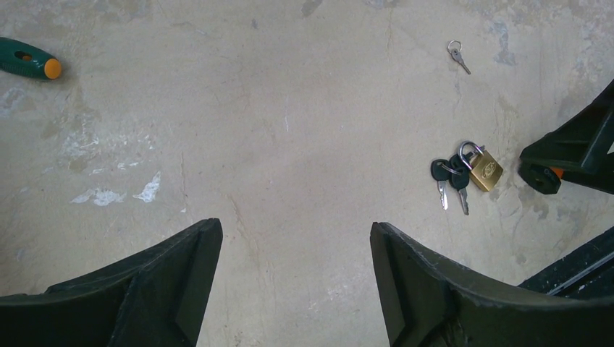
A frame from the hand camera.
A vertical line starts at the photo's centre and slides sideways. To cross the key located at (440, 173) before reaching a side edge, which way should it slide, left or right? right
After a top-bottom mirror of this image, would the brass padlock sit in the left or right half? right
